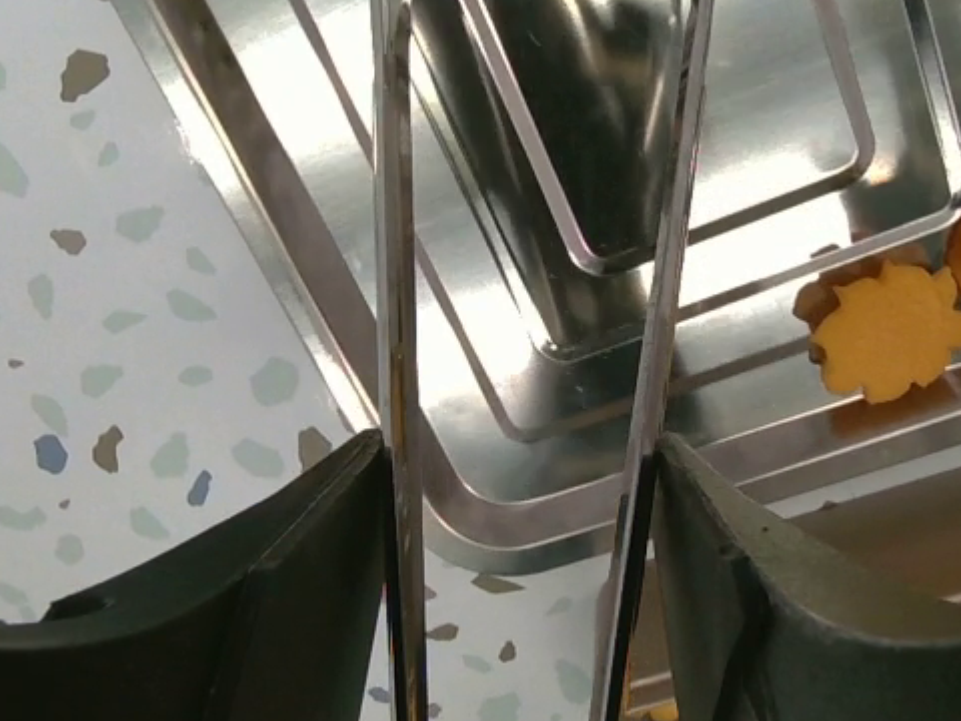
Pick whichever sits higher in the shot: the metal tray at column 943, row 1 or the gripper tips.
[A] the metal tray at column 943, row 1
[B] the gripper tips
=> A
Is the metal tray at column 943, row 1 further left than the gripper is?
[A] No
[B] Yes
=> A
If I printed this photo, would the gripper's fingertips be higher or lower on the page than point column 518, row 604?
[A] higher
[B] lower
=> A
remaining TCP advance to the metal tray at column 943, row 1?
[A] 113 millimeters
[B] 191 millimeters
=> A
